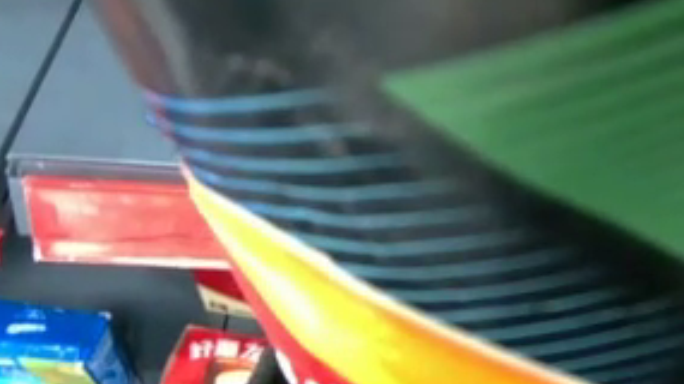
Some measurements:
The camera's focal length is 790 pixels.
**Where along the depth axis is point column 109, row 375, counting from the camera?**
About 64.6cm.

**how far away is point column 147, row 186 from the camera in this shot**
About 34.2cm.

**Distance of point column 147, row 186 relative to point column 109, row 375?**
About 34.9cm.

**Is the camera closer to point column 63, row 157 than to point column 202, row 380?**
Yep.

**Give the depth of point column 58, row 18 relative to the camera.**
About 41.3cm.

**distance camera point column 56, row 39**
About 40.4cm.

